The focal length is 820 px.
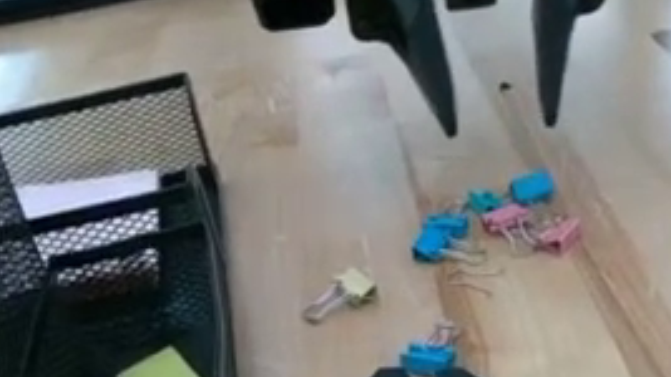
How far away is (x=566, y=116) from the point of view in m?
0.364

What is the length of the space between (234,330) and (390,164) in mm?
114

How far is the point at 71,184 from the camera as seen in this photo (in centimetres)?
35.1

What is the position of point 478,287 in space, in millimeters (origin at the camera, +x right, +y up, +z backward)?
(48, -33, -270)

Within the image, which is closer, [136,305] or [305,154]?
[136,305]

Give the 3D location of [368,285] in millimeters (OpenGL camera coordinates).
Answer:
(11, -33, -275)

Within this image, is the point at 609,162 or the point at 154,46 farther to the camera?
the point at 154,46

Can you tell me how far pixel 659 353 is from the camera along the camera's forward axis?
0.231 meters

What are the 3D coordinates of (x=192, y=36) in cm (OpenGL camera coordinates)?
(-9.5, 10.0, -54.8)

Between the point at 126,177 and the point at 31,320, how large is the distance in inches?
4.08

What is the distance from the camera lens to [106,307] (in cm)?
29.1

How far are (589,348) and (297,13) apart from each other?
189mm

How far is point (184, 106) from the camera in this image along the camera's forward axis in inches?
14.32

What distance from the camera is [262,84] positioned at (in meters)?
0.458

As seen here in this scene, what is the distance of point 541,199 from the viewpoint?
0.309m

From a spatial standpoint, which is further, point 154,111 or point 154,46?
point 154,46

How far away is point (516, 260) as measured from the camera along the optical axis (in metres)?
0.280

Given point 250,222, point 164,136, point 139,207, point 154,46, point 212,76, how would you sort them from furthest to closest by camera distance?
point 154,46 > point 212,76 > point 164,136 > point 250,222 > point 139,207

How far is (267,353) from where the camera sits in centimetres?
26.0

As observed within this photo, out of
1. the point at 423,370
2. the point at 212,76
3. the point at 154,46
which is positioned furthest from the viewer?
the point at 154,46

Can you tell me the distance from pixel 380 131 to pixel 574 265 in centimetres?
13.6

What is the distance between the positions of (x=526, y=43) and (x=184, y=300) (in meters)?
0.249

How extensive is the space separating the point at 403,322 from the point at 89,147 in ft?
0.584
